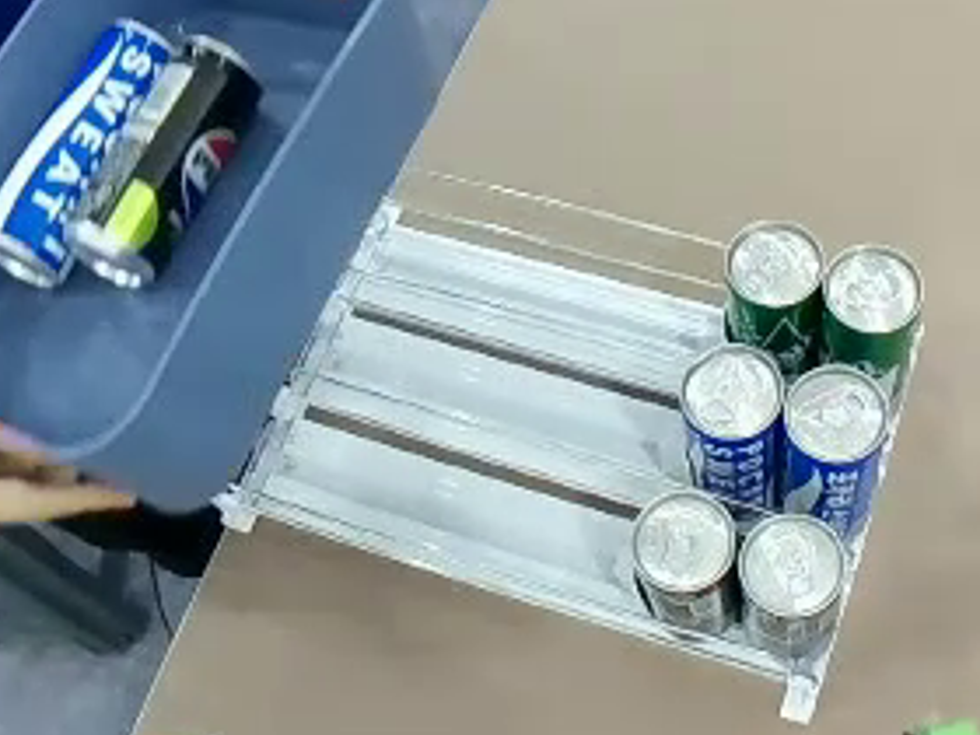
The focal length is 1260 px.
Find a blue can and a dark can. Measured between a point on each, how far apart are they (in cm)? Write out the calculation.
Blue can: at (22, 229), depth ~ 61.6 cm
Dark can: at (201, 106), depth ~ 63.4 cm
Offset across the image ~ 11.3 cm
Depth offset = 63.4 - 61.6 = 1.8 cm
Distance = sqrt(offset across the image**2 + depth offset**2) = sqrt(11.3**2 + 1.8**2) = 11.4 cm
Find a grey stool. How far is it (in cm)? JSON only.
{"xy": [40, 582], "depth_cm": 150.2}
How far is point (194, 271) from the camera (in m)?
0.65
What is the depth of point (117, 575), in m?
1.69
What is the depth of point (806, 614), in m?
0.58
